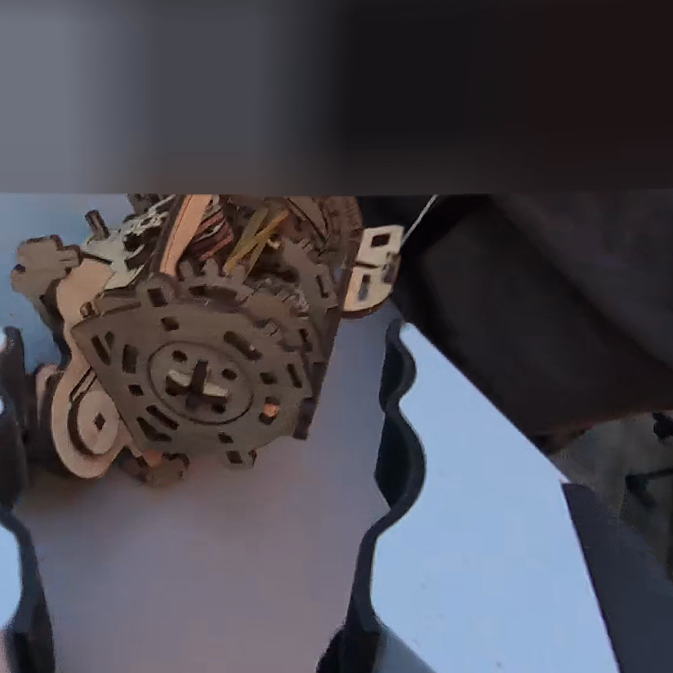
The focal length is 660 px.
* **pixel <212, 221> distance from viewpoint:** 14.7 cm
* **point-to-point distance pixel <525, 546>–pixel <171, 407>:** 8.5 cm
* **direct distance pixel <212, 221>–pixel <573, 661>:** 11.0 cm
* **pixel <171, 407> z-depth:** 14.3 cm
